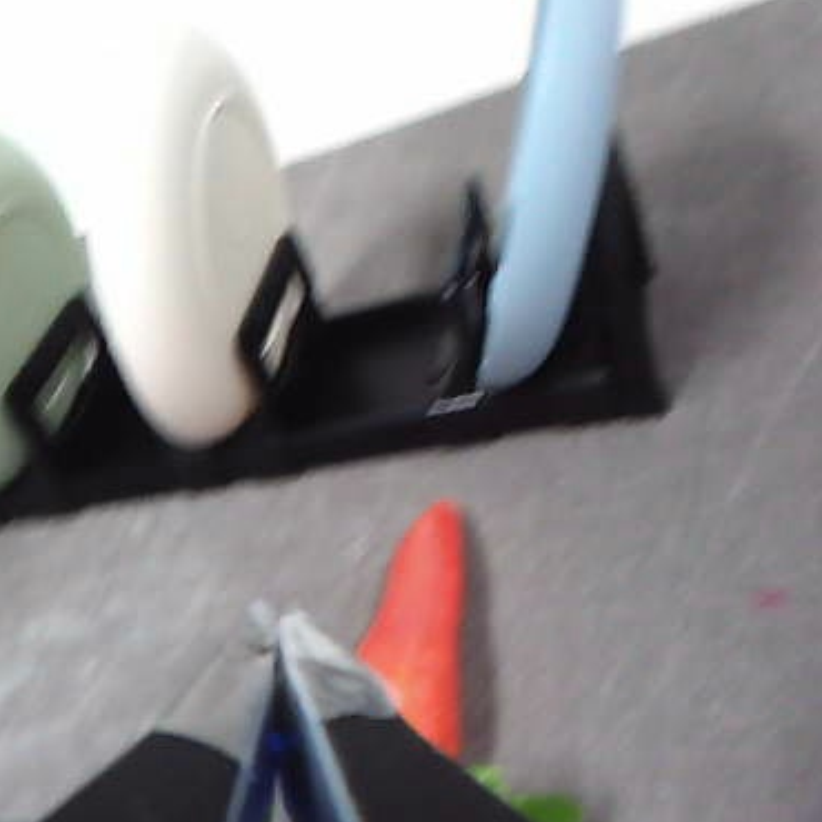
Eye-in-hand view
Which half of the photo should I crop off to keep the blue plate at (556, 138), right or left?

left

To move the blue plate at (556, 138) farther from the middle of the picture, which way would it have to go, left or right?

right

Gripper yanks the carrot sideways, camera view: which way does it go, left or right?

left

